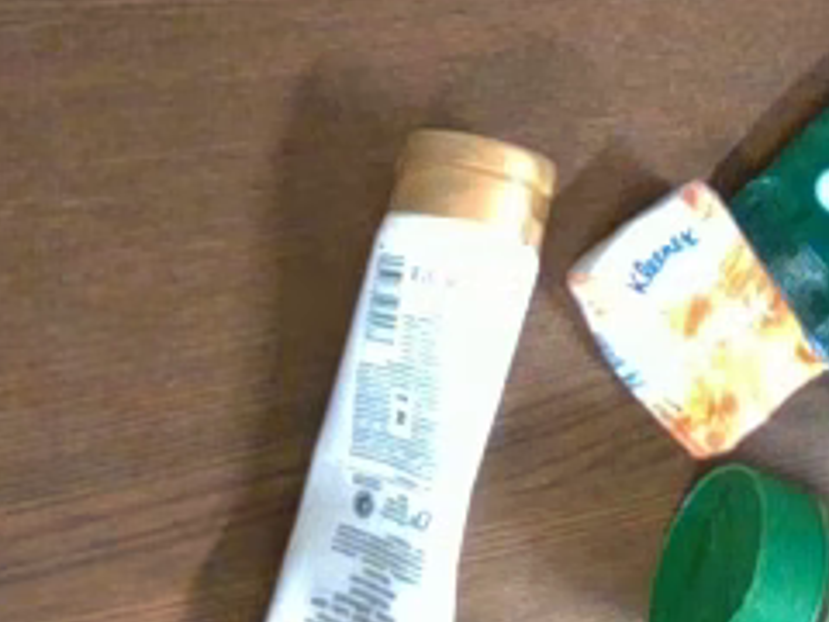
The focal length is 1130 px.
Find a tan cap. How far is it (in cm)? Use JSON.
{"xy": [471, 177], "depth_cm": 32.2}
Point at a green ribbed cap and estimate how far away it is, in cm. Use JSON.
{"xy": [737, 592], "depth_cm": 31.6}
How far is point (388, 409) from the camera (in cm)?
31.9
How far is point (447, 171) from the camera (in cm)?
32.3
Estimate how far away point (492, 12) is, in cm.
37.6
